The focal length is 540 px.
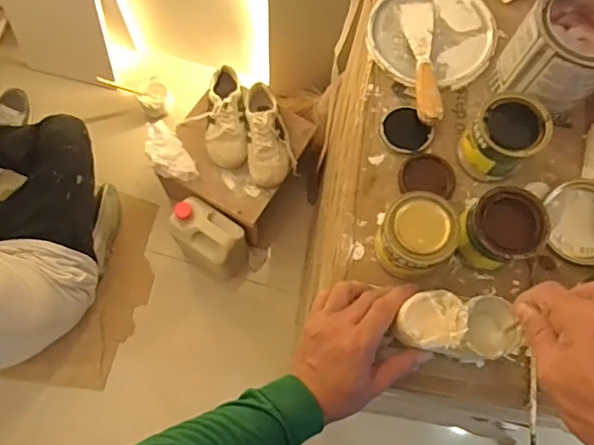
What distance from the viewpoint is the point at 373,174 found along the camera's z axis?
625mm

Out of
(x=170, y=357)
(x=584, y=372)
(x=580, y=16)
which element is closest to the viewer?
(x=584, y=372)

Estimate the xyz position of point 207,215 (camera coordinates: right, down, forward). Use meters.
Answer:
(-0.211, -0.017, 1.266)

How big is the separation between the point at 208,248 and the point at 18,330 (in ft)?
1.44

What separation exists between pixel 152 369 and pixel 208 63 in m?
0.83

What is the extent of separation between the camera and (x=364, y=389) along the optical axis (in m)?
0.52

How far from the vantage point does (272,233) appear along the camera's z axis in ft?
5.64

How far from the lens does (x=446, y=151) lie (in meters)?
0.63

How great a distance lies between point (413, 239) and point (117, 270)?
3.595 feet

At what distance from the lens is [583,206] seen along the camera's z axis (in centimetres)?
60.9

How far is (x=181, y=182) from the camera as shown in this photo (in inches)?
50.55

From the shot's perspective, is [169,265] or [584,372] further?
[169,265]

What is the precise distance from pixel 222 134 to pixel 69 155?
0.35 meters

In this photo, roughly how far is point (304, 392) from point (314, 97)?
1.03 m

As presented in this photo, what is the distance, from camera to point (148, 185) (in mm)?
1488

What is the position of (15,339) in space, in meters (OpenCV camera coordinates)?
(-0.574, 0.239, 1.085)

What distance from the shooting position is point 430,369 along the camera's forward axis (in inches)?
22.02

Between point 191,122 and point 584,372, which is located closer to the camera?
point 584,372

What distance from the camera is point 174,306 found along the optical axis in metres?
1.45

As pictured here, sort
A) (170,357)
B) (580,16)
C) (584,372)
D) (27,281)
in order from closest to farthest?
(584,372)
(580,16)
(27,281)
(170,357)

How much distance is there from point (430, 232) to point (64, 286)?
3.079 ft

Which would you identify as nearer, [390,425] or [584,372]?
[584,372]

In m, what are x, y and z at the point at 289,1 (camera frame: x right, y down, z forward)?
(-0.017, -0.503, 1.230)
